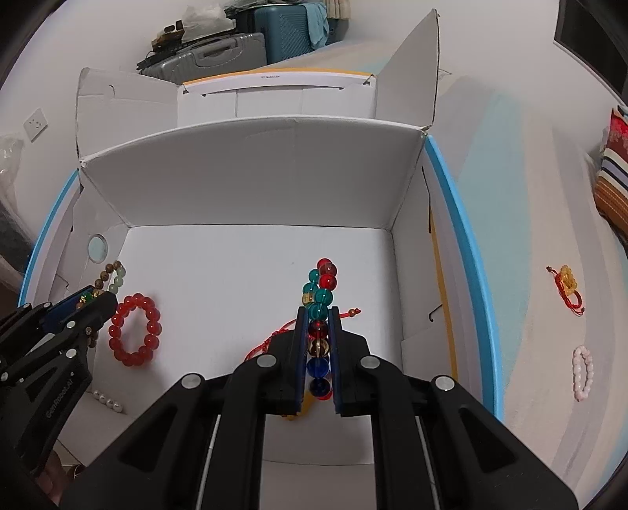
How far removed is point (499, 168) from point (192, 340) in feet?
1.801

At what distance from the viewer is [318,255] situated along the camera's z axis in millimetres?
226

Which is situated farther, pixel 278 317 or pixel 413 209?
pixel 278 317

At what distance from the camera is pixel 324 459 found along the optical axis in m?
0.135

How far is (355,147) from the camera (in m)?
0.161

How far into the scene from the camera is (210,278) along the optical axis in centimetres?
21.2

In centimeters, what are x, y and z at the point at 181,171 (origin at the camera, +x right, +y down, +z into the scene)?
(-12.2, -7.4, 17.6)

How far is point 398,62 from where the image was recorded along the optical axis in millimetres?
197

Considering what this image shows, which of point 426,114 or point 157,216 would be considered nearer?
point 426,114

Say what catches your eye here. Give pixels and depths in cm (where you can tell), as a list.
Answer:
- striped bedding (510, 235): 25.4 cm
- pink bead bracelet (583, 371)
- multicoloured glass-bead bracelet (320, 306)

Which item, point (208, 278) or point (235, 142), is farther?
point (208, 278)

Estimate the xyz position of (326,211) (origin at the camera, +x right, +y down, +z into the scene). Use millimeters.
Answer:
(5, -41, 223)

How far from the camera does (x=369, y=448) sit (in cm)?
13.9

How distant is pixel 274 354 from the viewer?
0.268ft

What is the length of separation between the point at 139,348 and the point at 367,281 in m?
0.225

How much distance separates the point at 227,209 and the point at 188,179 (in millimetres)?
50

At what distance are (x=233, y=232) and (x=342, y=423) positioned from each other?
205 mm

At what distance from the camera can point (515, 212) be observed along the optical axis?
283 mm
